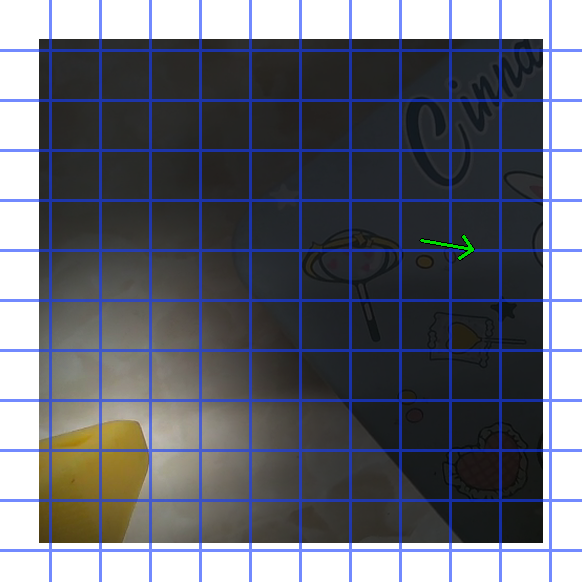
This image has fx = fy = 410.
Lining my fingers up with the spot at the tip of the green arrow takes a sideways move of 28 mm to the right.
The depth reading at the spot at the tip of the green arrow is 96 mm.
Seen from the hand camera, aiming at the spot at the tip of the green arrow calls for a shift up.
